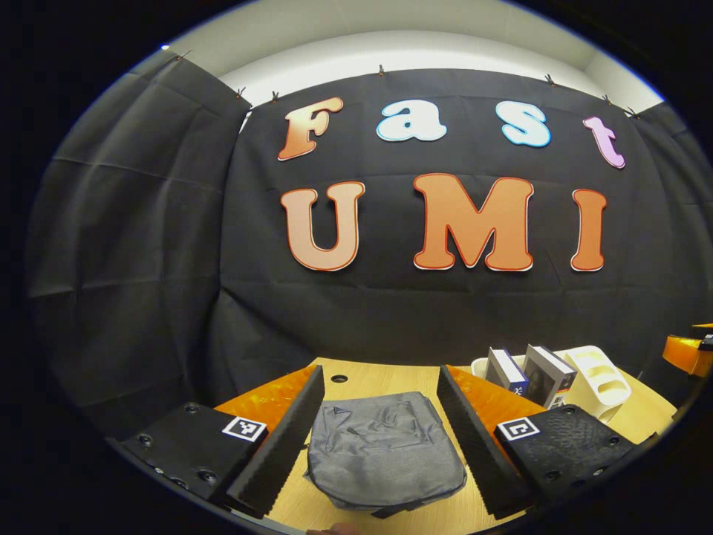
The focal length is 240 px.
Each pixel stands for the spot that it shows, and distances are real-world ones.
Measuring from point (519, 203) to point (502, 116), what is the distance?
362mm

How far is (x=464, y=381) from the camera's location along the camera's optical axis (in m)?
0.11

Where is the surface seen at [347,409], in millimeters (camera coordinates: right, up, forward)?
(-31, -399, 496)

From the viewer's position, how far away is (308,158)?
0.75m

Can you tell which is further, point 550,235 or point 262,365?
point 262,365

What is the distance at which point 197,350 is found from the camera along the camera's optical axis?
31.91 inches

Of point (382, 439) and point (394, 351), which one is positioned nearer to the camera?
point (382, 439)

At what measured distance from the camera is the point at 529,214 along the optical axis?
1.839ft

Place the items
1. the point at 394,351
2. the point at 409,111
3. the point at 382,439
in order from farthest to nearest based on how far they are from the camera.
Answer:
the point at 394,351
the point at 409,111
the point at 382,439

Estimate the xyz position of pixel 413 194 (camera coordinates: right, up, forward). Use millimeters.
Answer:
(167, 252, 670)

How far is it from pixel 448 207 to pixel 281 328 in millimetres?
797

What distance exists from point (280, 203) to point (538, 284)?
3.137ft

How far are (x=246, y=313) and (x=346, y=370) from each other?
510mm

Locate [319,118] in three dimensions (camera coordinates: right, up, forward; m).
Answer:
(-0.156, 0.644, 0.735)

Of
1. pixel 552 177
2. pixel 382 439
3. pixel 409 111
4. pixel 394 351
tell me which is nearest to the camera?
pixel 382 439

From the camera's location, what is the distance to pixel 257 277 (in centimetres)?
89.5

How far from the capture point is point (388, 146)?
2.168 feet

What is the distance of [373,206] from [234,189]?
0.61 metres

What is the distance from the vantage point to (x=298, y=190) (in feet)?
2.57

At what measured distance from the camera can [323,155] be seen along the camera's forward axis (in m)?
0.74

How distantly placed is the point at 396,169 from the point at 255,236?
595 millimetres

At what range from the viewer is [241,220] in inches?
34.65

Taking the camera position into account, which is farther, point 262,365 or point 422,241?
point 262,365
